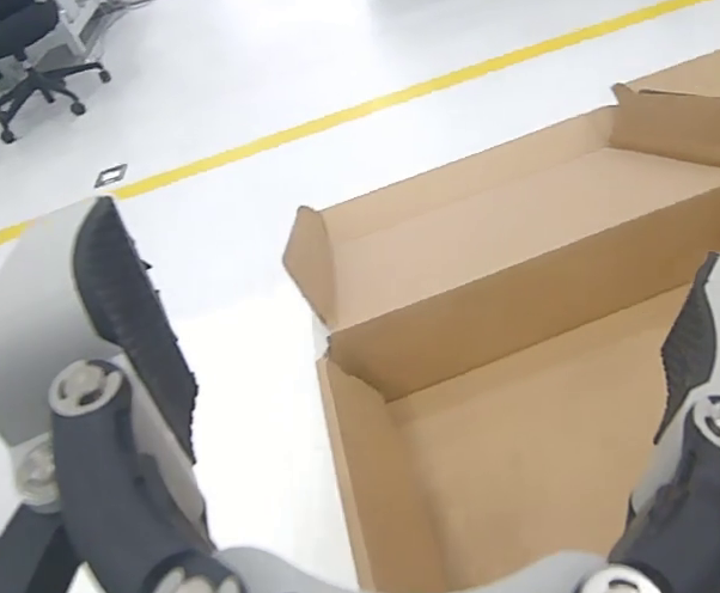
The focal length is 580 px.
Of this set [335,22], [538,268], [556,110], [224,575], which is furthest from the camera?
[335,22]

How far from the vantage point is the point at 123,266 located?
107 mm

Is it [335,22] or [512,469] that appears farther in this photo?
[335,22]

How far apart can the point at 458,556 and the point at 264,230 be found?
160.5cm

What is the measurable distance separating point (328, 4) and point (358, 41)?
57.7 cm

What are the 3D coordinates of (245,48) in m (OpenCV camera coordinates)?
(-0.596, -1.280, 2.880)

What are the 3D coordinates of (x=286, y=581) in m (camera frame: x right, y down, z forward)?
(-0.008, 0.032, 0.069)

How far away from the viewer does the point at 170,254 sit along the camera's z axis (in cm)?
191.2

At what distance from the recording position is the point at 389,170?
1.869 metres

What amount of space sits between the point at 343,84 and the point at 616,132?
1.974m

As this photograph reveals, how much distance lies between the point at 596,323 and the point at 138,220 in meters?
1.979

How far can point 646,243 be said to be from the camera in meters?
0.377

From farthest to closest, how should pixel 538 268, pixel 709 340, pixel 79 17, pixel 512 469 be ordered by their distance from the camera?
1. pixel 79 17
2. pixel 538 268
3. pixel 512 469
4. pixel 709 340

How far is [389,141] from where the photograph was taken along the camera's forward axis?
6.462 ft

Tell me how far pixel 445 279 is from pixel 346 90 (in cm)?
209.6

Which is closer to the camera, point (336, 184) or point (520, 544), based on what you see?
point (520, 544)

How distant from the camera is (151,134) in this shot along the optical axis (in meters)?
2.537

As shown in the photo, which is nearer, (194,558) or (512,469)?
(194,558)

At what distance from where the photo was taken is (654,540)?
0.070 metres

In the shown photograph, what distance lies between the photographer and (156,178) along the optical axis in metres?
2.258

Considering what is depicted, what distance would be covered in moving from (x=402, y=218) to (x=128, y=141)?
233.3 centimetres

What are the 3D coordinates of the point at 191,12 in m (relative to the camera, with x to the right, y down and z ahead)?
(-1.075, -1.796, 3.513)

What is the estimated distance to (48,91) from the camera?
3.063 metres
